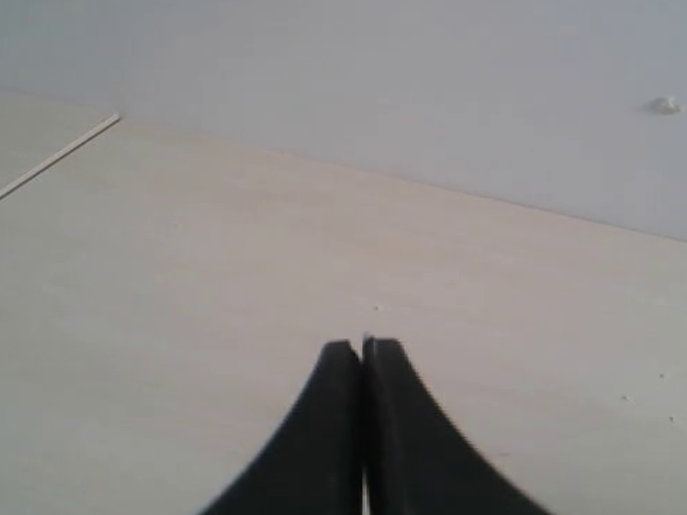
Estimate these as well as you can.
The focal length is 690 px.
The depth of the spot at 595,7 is 22 inches.
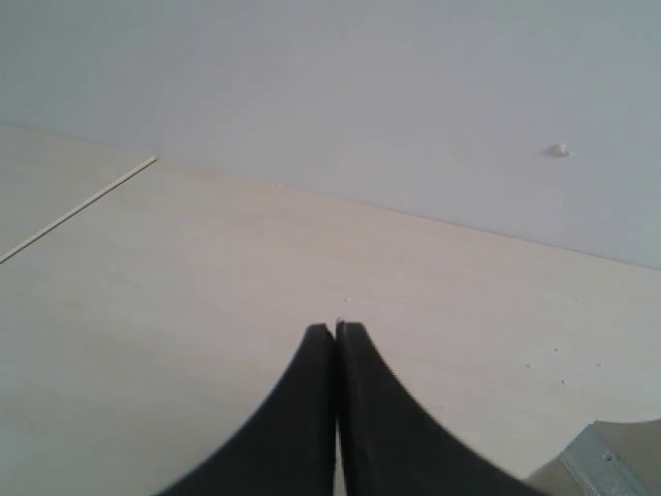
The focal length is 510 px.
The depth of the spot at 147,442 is 13 inches.
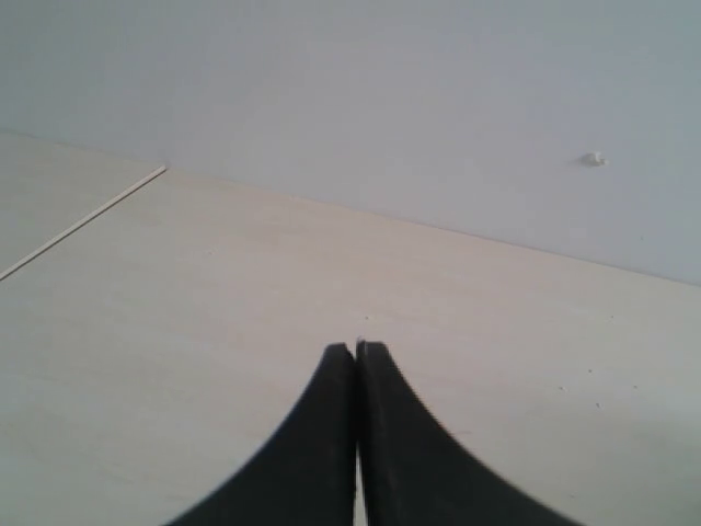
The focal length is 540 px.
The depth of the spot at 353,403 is 4 inches.
